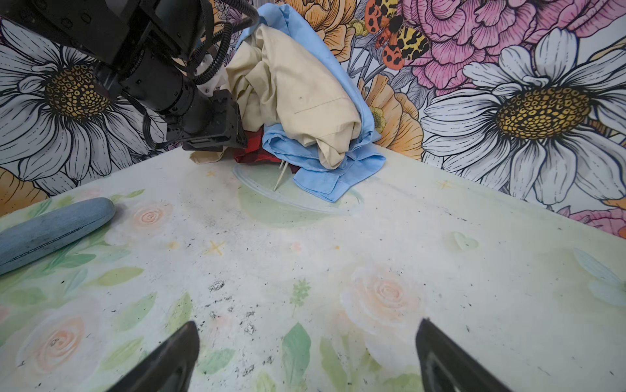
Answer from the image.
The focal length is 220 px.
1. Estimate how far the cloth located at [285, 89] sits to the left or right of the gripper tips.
left 32 millimeters
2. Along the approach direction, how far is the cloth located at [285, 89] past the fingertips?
364 millimeters
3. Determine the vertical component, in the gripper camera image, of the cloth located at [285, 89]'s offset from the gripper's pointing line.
up 87 millimeters
